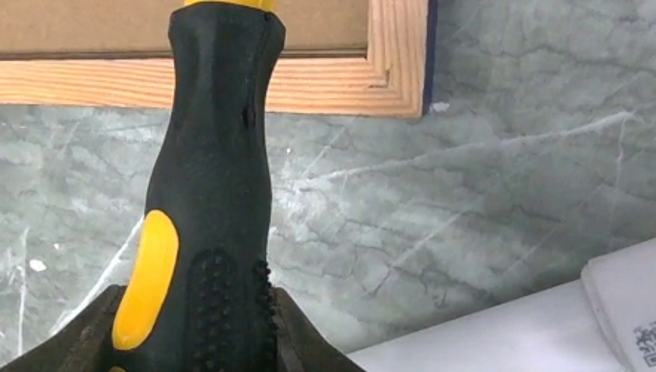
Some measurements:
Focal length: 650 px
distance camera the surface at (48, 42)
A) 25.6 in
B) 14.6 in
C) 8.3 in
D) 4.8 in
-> C
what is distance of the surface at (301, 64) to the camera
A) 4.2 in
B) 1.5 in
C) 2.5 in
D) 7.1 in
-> D
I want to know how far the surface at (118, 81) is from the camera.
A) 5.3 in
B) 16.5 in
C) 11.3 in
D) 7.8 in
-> D
